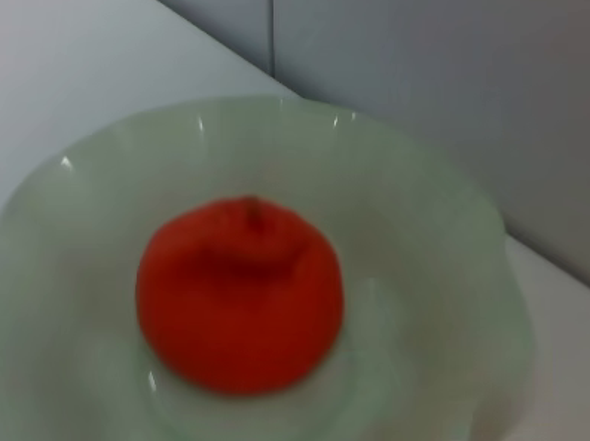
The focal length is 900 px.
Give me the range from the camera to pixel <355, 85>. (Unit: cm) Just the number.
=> 46.2
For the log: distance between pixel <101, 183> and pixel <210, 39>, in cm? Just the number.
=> 17.1
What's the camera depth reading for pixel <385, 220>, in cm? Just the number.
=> 39.6
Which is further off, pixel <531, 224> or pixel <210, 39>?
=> pixel <210, 39>
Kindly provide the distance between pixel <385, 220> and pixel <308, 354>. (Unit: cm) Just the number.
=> 7.5
